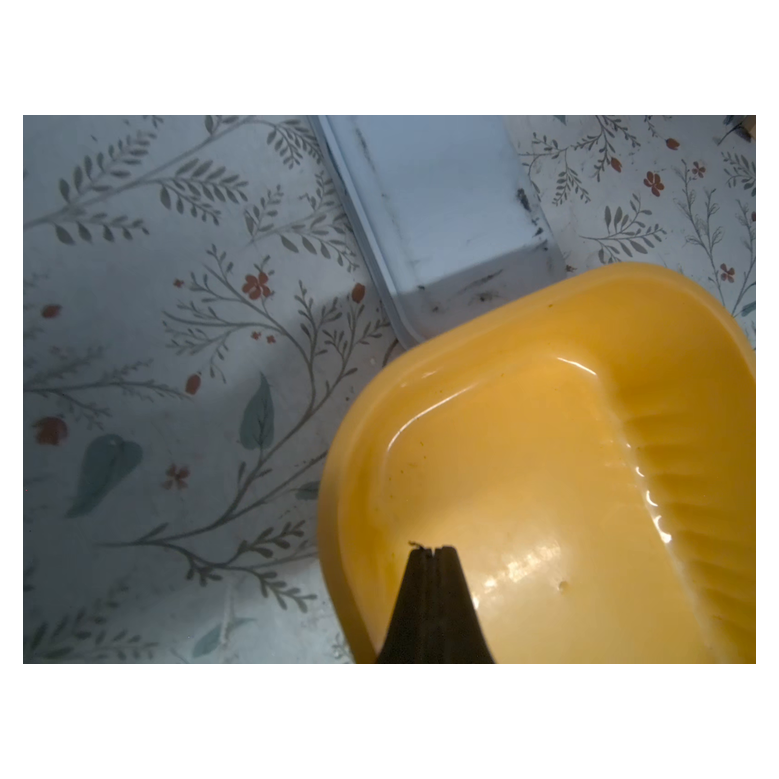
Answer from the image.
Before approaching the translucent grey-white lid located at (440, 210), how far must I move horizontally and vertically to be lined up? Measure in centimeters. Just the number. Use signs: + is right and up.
[+0.6, +9.3]
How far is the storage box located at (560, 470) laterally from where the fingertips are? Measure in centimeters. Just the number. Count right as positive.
+6.7
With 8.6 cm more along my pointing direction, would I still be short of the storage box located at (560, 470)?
Nope
